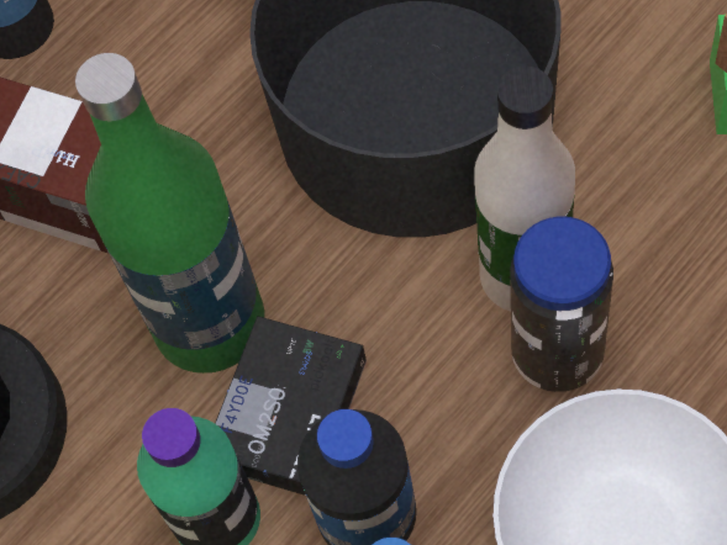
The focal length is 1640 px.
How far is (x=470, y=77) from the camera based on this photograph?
3.798 ft

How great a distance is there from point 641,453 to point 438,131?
272 mm

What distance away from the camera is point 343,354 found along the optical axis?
1048 millimetres

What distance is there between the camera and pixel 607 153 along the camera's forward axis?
1126mm

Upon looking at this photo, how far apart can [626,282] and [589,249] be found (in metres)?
0.150

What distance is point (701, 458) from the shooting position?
100.3 centimetres

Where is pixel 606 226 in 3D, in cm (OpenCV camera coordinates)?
(16.4, -3.1, 110.2)

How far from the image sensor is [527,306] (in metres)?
0.950

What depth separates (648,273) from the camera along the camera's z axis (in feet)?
3.557

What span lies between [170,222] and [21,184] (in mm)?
204

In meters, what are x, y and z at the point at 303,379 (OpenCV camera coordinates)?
(-0.038, 0.068, 1.043)

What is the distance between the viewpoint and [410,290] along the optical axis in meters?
1.094

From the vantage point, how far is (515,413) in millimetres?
1050

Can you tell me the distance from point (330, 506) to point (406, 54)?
380 mm

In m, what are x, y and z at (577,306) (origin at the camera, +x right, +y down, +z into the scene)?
(0.123, 0.019, 0.936)

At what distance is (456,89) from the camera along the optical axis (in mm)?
1154
